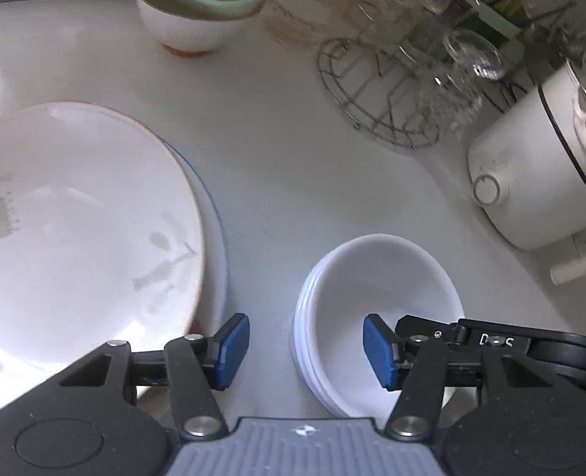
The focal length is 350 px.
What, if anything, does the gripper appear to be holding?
Nothing, as far as can be seen.
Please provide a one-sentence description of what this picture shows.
A black gripper is positioned over a pale counter holding a white cup-like vessel, stacked white dishes, a wire rack, some clear glassware and a white cylindrical container.
Need to know the nearer one: the spot at pixel (x=451, y=100) or the spot at pixel (x=59, y=109). Tell me briefly.
The spot at pixel (x=59, y=109).
How far does the spot at pixel (x=266, y=154) lie from the point of view of this shot (cm)? A rough figure will do. Tell me briefly.
Approximately 28 cm.
At what distance from the camera does the white counter located at (x=308, y=180) appear (cm)? A rough figure will do. Answer in a sentence.
The white counter located at (x=308, y=180) sits about 28 cm away.
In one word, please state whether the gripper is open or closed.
Open
